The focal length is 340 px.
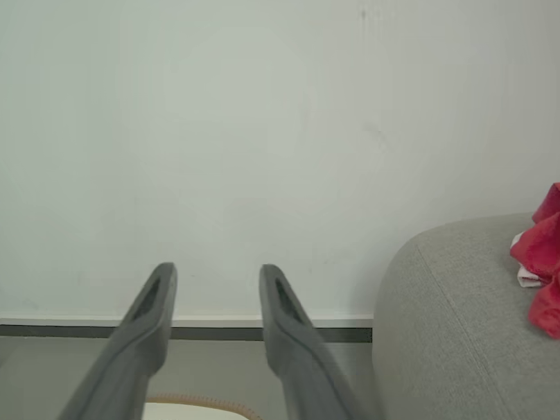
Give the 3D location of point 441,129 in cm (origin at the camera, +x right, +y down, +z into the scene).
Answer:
(23.8, -12.0, 57.0)

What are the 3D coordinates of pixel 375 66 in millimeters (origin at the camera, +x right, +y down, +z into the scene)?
(133, -204, 538)

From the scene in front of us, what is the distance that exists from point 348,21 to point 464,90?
194 mm

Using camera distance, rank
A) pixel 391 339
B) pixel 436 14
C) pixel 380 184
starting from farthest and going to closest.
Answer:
pixel 380 184 → pixel 436 14 → pixel 391 339

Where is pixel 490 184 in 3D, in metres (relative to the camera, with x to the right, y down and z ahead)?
(0.330, -0.039, 0.601)

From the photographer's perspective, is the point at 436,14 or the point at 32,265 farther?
the point at 32,265

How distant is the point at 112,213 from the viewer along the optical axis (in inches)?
25.32

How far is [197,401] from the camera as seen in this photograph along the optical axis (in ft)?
1.480

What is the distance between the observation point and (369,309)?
0.709 meters

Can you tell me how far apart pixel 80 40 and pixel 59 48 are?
4.1 cm

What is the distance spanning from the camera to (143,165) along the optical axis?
603 mm

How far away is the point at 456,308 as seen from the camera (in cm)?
34.6

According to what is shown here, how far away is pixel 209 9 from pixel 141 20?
0.107m

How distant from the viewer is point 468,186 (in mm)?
602

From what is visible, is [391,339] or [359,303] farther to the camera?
[359,303]

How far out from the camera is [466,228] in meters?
0.456

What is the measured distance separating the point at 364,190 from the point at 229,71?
0.295m

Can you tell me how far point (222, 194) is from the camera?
622mm

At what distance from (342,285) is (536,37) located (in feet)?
1.541

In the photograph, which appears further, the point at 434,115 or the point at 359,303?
the point at 359,303

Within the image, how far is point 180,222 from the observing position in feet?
2.119

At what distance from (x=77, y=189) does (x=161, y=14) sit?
13.96 inches

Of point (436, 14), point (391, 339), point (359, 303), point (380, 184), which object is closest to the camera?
point (391, 339)
